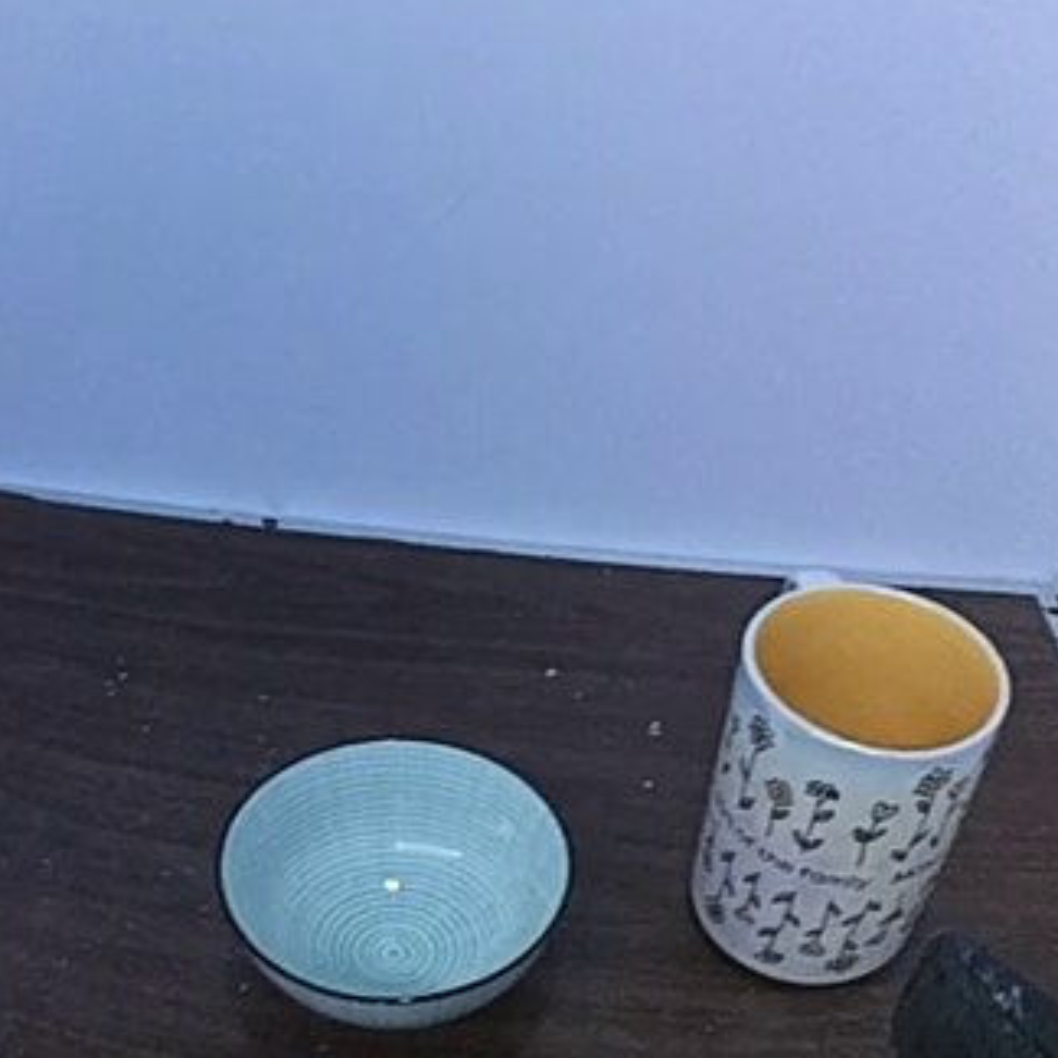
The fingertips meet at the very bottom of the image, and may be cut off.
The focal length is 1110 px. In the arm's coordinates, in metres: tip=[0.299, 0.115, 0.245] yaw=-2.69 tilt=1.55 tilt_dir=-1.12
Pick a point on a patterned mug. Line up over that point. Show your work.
Patterned mug: pixel (870, 697)
Going straight down, the gripper lands: below the picture
Error right in the picture: about 0.157 m
Error up in the picture: about 0.224 m
Picture right, in the arm's axes = (cos(yaw), sin(yaw)) = (cos(-2.69), sin(-2.69)) = (-0.900, -0.436)
Picture up, in the arm's axes = (-sin(yaw), cos(yaw)) = (0.436, -0.900)
Move = error right * picture right + error up * picture up = 0.157 * (-0.900, -0.436) + 0.224 * (0.436, -0.900) = (-0.044, -0.270) m
New position = tip + move = (0.299, 0.115) + (-0.044, -0.270) = (0.255, -0.155) m
Distance to move = sqrt((-0.044)^2 + (-0.270)^2) = 0.274 m
Already lined up (within 0.02 m)? 0.274 >= 0.02, so no
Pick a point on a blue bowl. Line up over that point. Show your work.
Blue bowl: pixel (393, 873)
Going straight down, the gripper lands: below the picture
Error right in the picture: about -0.011 m
Error up in the picture: about 0.213 m
Picture right, in the arm's axes = (cos(yaw), sin(yaw)) = (cos(-2.69), sin(-2.69)) = (-0.900, -0.436)
Picture up, in the arm's axes = (-sin(yaw), cos(yaw)) = (0.436, -0.900)
Move = error right * picture right + error up * picture up = -0.011 * (-0.900, -0.436) + 0.213 * (0.436, -0.900) = (0.103, -0.187) m
New position = tip + move = (0.299, 0.115) + (0.103, -0.187) = (0.402, -0.072) m
Distance to move = sqrt(0.103^2 + (-0.187)^2) = 0.213 m
Already lined up (within 0.02 m)? 0.213 >= 0.02, so no
